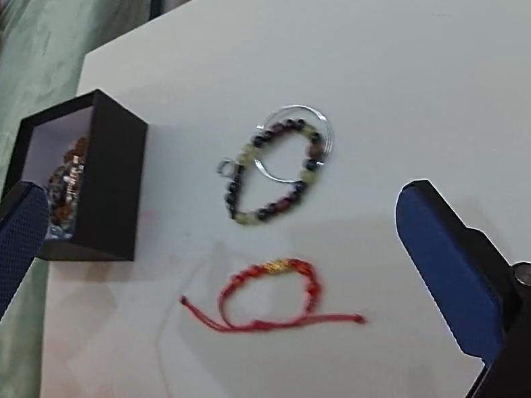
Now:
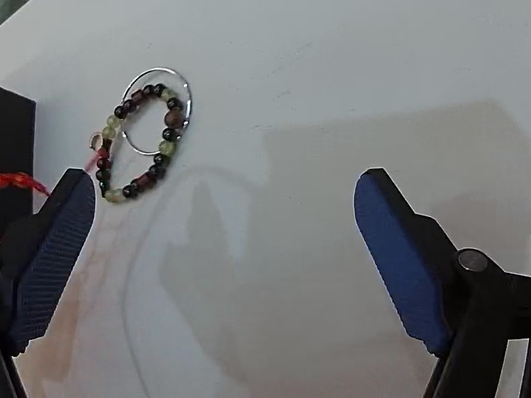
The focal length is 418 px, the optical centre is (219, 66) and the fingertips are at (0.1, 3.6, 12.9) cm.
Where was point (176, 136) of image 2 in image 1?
[317, 167]
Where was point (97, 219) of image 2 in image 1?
[216, 239]
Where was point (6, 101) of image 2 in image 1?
[124, 119]
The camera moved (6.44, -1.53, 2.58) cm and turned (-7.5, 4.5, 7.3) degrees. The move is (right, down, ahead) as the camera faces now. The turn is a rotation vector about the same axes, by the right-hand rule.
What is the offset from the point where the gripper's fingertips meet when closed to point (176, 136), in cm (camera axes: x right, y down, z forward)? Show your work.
Same point in image 1: (317, 167)
Lens distortion: small
Without the rotation = (317, 167) rotated by (7.5, -4.5, -7.3) degrees = (289, 99)
Shift in x = 289 − 176 = 113 px
Pixels from centre = 289 − 219 = 70 px
Depth = (focal length × move right − pixels from centre × move ahead) / shift = (418 × 6.44 − 70 × 2.58) / 113 = (2691.92 − 180.6) / 113 = 2511.32 / 113 = 22.2 cm
Right of the camera = (x − centre x) × depth / focal length = (176 − 219) × 22.2 / 418 = -2.3 cm
Down from the camera = (y − centre y) × depth / focal length = (136 − 66) × 22.2 / 418 = 3.7 cm
From the fingertips = (right, down, depth) − fingertips = (-2.3, 3.7, 22.2) − (0.1, 3.6, 12.9) = (-2.4, 0.1, 9.3) cm
Is that point where the fingertips would close? no
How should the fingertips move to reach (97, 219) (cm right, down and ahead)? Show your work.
Same point in image 1: (216, 239)
Lens distortion: too large to triangulate
Depth ≈ 22.5 cm
Right of the camera ≈ -7.2 cm
Down from the camera ≈ 9.0 cm
From the fingertips = (right, down, depth) − fingertips = (-7.2, 9.0, 22.5) − (0.1, 3.6, 12.9) = (-7.3, 5.4, 9.6) cm
Is that point where the fingertips would close? no
